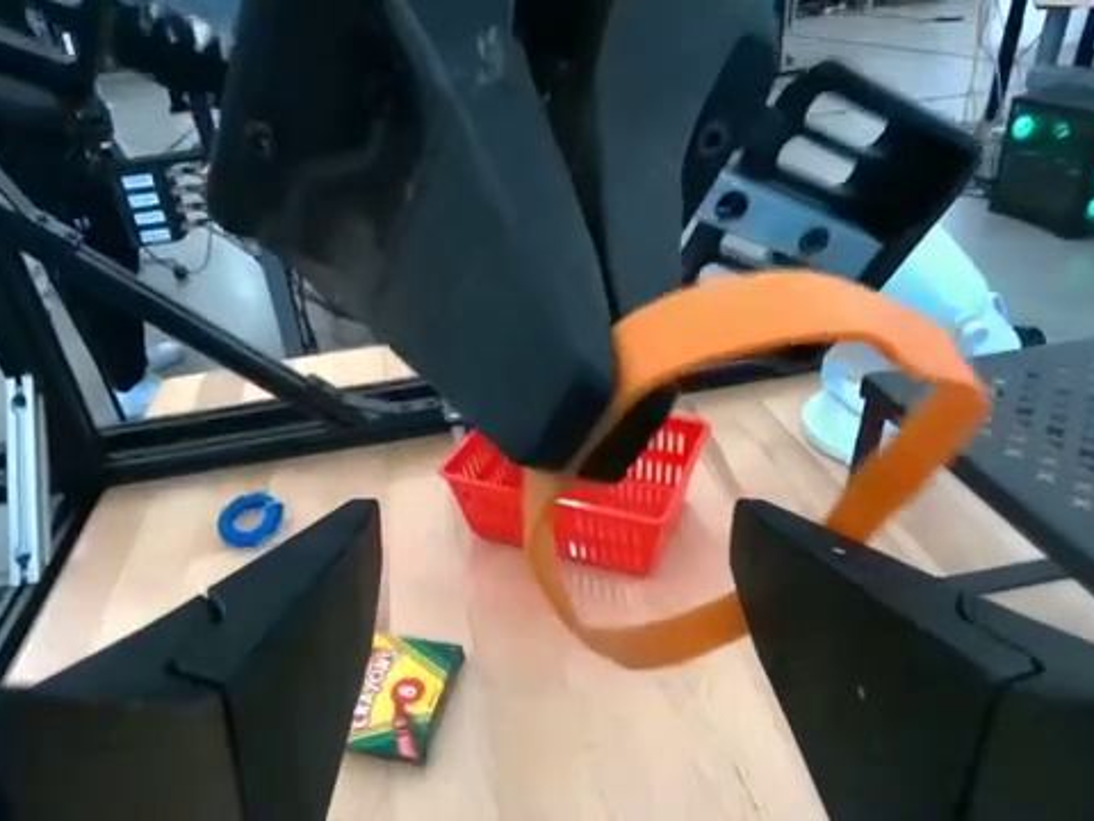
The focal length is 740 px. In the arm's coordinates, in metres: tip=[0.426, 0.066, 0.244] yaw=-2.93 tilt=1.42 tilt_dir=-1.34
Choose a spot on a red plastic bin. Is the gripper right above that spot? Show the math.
Red plastic bin: at (614, 516)
Spot straight below the gripper: (567, 533)
Gap right in the picture ≈ 0.035 m
Gap up in the picture ≈ 0.262 m
Picture right, in the arm's axes = (cos(yaw), sin(yaw)) = (cos(-2.93), sin(-2.93)) = (-0.978, -0.210)
Picture up, in the arm's axes = (-sin(yaw), cos(yaw)) = (0.210, -0.978)
Move = gap right × picture right + gap up × picture up = 0.035 × (-0.978, -0.210) + 0.262 × (0.210, -0.978) = (0.021, -0.264) m
Target = tip + move = (0.426, 0.066) + (0.021, -0.264) = (0.447, -0.198) m
Distance to move = √(0.021² + (-0.264)²) = 0.265 m
Lined up (within 0.02 m)? 0.265 ≥ 0.02, so no
